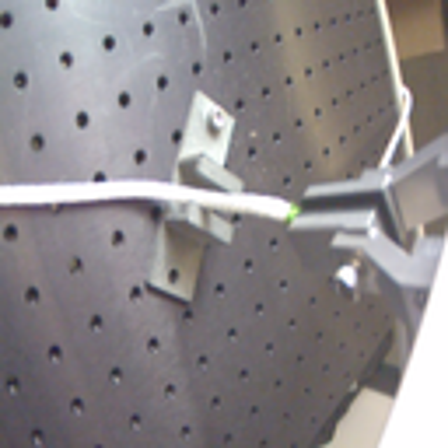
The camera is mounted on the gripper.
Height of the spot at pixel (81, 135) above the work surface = 0.0 cm
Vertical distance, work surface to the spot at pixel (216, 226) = 2.8 cm
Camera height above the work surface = 18.5 cm
